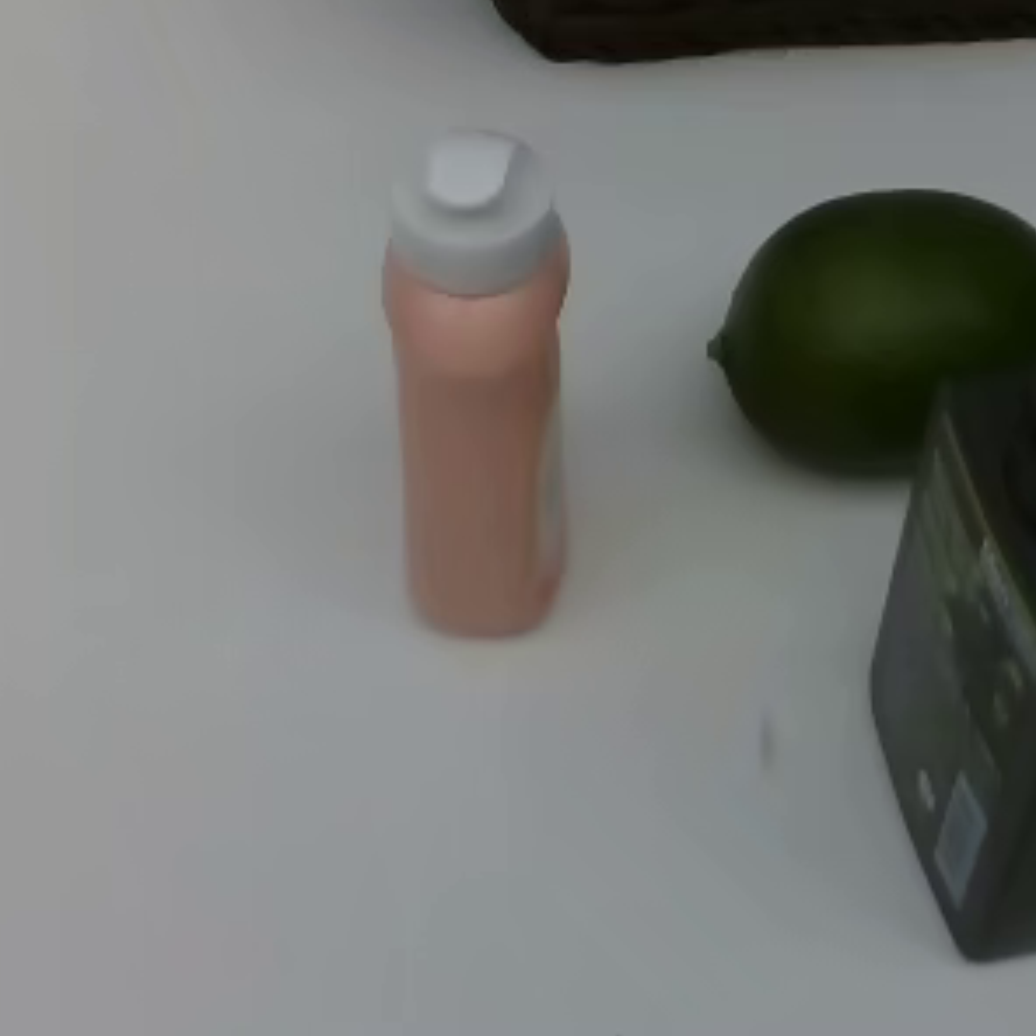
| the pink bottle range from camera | 38.1 cm. |
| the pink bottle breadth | 2.8 cm. |
